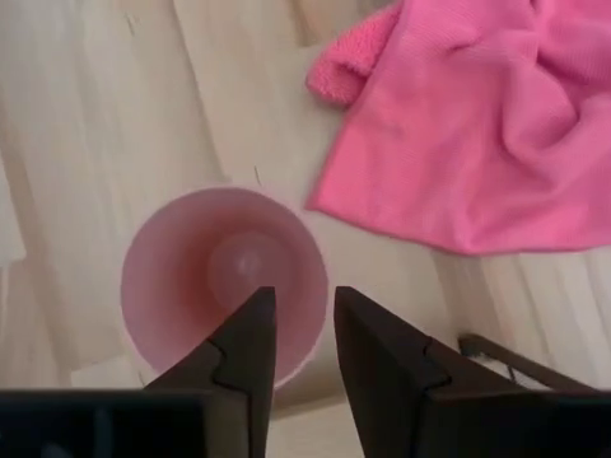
Is the spot at (467, 423) nearer the camera than the spot at (602, 54) is?
Answer: yep
Please report the distance between the lens and the spot at (315, 126). Round it. Reply in plain English.
Answer: 27cm or so.
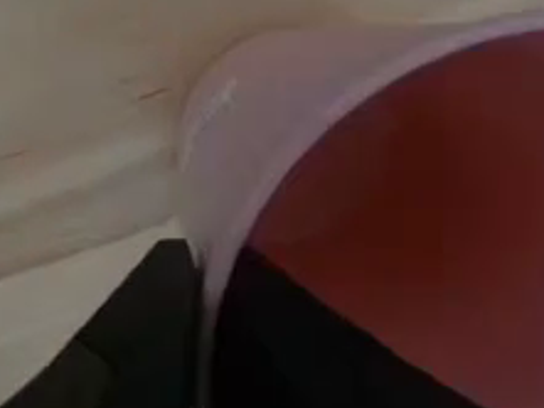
Is the spot at (289, 333) nearer the camera than the spot at (471, 102) is?
Answer: yep
Please report the distance between the lens and the spot at (318, 335). Round it. Reply in plain English.
Answer: 8cm or so.
